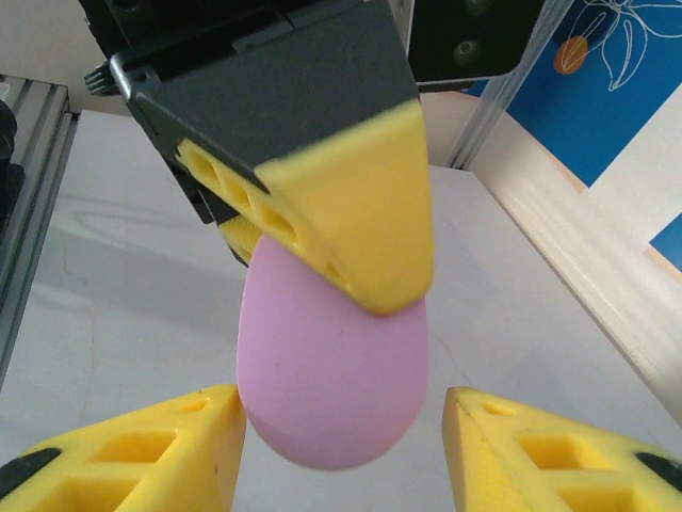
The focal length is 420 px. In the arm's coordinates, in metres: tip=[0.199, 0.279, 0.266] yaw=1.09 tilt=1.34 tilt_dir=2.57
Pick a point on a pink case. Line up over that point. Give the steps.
Pink case: pixel (330, 373)
Where the gripper would land: (344, 405)
Offset right in the picture ~ -0.008 m
Offset up in the picture ~ -0.002 m
Picture right, in the arm's axes = (cos(yaw), sin(yaw)) = (cos(1.09), sin(1.09)) = (0.462, 0.887)
Picture up, in the arm's axes = (-sin(yaw), cos(yaw)) = (-0.887, 0.462)
Move = offset right * picture right + offset up * picture up = -0.008 * (0.462, 0.887) + (-0.002) * (-0.887, 0.462) = (-0.002, -0.008) m
Target = tip + move = (0.199, 0.279) + (-0.002, -0.008) = (0.197, 0.271) m
Length of the move = sqrt((-0.002)**2 + (-0.008)**2) = 0.008 m
Lined up before the move (within 0.02 m)? 0.008 < 0.02, so yes
